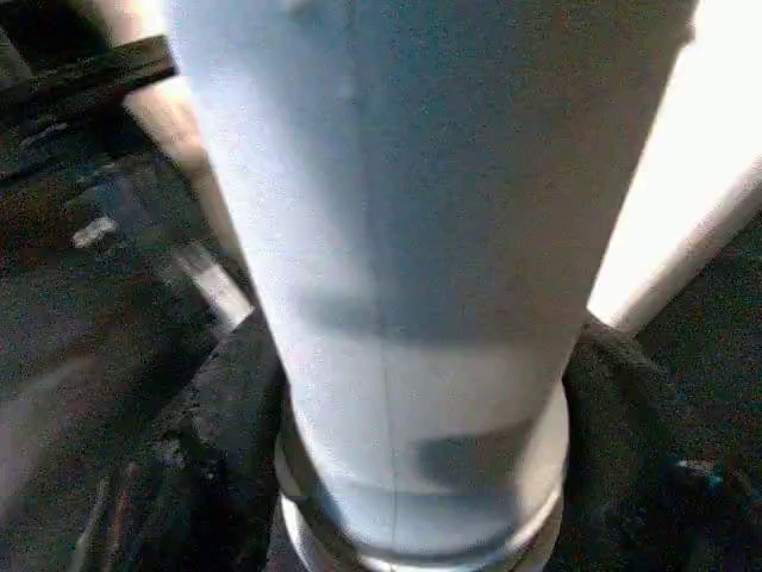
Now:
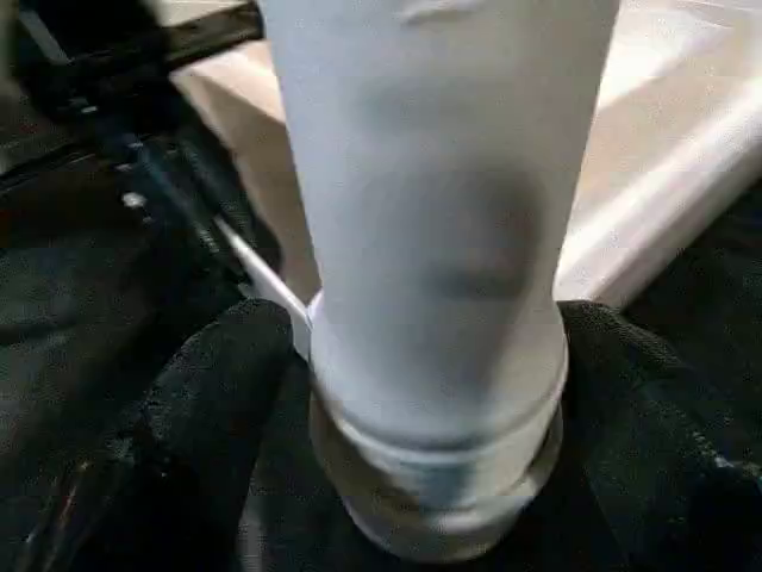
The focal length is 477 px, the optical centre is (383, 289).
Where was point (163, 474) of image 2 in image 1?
on the gripper
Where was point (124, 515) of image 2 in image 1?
on the gripper
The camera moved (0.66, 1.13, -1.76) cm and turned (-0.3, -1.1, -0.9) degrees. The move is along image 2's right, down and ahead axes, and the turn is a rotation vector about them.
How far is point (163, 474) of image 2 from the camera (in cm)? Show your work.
In image 1: it moves with the camera, so can't triangulate
Depth ≈ 5.4 cm
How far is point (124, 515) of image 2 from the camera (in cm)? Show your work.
In image 1: it moves with the camera, so can't triangulate
Depth ≈ 5.0 cm
